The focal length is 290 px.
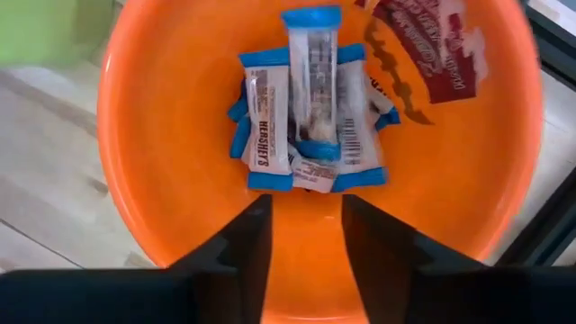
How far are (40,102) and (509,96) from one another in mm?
332

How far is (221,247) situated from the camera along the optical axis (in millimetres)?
66

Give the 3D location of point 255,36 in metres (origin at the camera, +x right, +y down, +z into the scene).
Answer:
(-0.019, -0.075, 0.175)

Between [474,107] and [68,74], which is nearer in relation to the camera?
[474,107]

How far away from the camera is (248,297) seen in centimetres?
6.2

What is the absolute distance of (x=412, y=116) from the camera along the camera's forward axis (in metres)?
0.179

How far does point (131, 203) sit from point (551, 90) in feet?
0.983

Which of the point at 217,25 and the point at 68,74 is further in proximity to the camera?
the point at 68,74

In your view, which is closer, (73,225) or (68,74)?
(68,74)

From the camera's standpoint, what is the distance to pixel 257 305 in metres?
0.075

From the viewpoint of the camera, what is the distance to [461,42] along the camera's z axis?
0.120m

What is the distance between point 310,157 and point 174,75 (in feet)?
0.340

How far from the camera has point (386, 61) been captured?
0.182 meters

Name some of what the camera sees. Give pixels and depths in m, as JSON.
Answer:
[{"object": "blue-and-white bar", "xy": [311, 85], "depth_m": 0.181}]

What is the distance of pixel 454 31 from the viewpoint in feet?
0.393

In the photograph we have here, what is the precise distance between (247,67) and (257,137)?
4.6cm

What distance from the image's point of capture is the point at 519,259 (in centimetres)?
24.3

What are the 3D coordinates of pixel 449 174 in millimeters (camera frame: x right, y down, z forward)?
(81, 6, 144)
